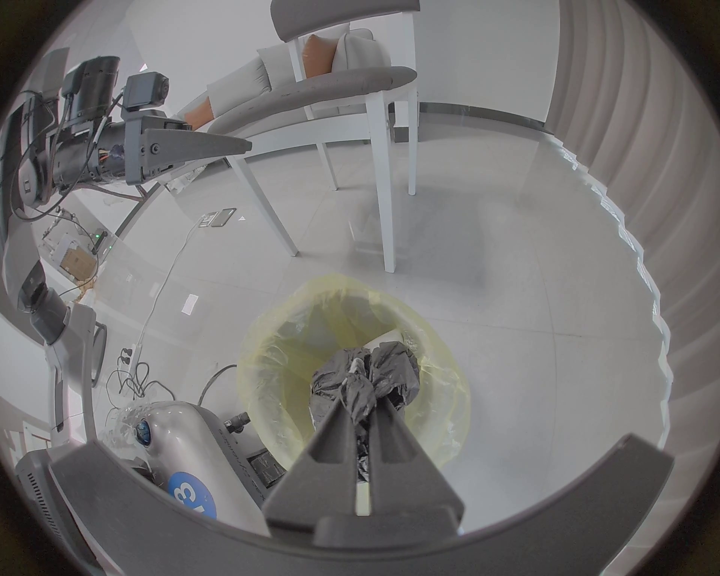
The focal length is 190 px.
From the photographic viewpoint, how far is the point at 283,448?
0.162 meters

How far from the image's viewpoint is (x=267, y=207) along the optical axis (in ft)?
1.540

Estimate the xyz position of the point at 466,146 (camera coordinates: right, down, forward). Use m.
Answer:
(0.612, -0.809, 0.861)

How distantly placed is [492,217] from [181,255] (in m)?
1.448

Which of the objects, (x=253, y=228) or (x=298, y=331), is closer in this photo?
(x=298, y=331)

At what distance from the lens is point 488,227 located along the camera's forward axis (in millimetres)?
556

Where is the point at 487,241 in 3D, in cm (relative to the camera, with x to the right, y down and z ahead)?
(40.2, -14.6, 52.8)

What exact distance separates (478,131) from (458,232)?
1119 millimetres

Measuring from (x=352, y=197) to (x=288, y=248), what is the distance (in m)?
0.338

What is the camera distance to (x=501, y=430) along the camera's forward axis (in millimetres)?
298

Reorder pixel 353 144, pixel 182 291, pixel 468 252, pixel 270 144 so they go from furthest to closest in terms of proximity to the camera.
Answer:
pixel 353 144 → pixel 182 291 → pixel 468 252 → pixel 270 144

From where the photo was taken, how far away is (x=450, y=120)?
3.613 feet

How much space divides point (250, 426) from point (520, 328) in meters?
0.729

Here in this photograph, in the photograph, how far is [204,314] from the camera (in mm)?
594

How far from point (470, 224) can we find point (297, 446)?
0.709 metres

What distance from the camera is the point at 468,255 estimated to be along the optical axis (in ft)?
1.695

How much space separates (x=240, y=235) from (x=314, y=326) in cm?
74.7

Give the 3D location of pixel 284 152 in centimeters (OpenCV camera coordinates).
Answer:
(-54.4, -100.0, 120.1)

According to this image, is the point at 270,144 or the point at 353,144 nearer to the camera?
the point at 270,144

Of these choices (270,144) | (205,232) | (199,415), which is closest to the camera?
(199,415)

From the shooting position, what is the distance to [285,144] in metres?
0.286

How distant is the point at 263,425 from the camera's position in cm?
17.9

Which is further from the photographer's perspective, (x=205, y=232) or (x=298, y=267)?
(x=205, y=232)
